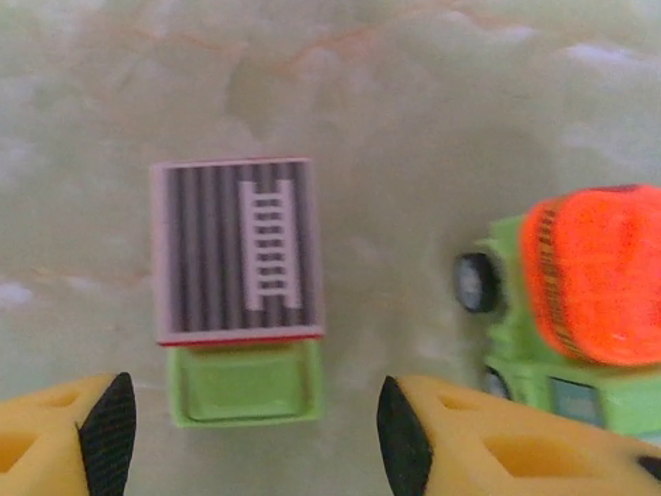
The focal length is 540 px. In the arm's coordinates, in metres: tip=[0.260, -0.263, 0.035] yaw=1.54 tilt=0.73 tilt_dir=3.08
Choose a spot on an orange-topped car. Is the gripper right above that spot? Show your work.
Orange-topped car: pixel (600, 284)
Going straight down, the gripper lands at: (258, 368)
Gap right in the picture: about 0.054 m
Gap up in the picture: about 0.015 m
Picture right, in the arm's axes = (cos(yaw), sin(yaw)) = (cos(1.54), sin(1.54)) = (0.031, 1.000)
Picture up, in the arm's axes = (-sin(yaw), cos(yaw)) = (-1.000, 0.031)
Move = gap right * picture right + gap up * picture up = 0.054 * (0.031, 1.000) + 0.015 * (-1.000, 0.031) = (-0.013, 0.054) m
Goal = tip + move = (0.260, -0.263) + (-0.013, 0.054) = (0.247, -0.209) m
Distance to move = sqrt((-0.013)^2 + 0.054^2) = 0.056 m
Lined up (within 0.02 m)? 0.056 >= 0.02, so no
